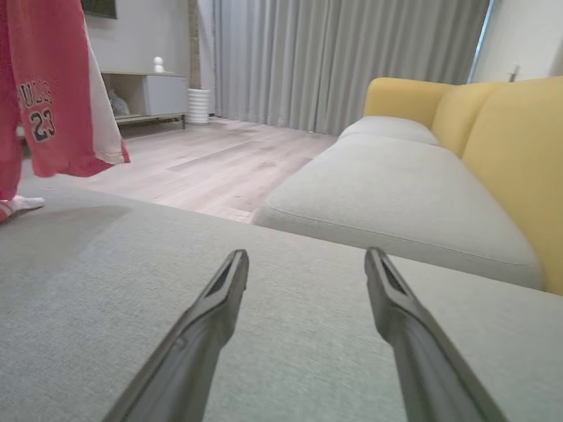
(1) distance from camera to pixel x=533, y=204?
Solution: 60 cm
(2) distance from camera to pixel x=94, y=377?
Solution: 18 cm
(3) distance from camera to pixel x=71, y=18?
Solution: 35 cm
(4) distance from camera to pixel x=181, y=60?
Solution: 332 cm
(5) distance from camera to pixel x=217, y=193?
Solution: 155 cm
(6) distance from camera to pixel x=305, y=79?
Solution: 351 cm
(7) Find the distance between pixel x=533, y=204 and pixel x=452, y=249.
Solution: 30 cm
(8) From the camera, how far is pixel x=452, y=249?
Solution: 48 cm
